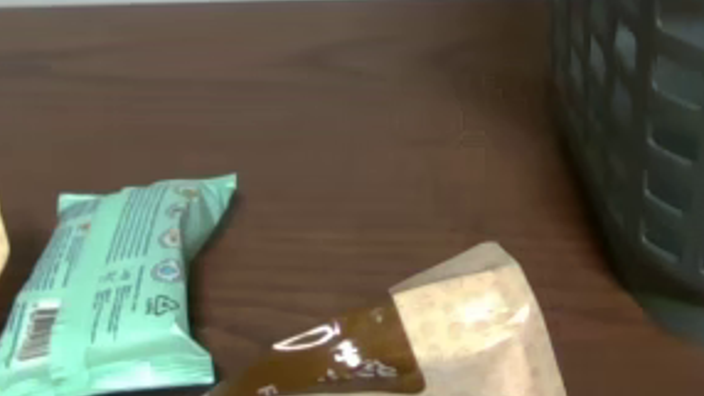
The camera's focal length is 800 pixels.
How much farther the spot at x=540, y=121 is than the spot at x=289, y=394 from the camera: 199 mm.
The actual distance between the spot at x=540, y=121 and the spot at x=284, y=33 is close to 205 mm.
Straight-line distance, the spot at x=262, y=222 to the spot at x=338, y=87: 140 mm.
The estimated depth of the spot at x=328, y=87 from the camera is 503 mm.
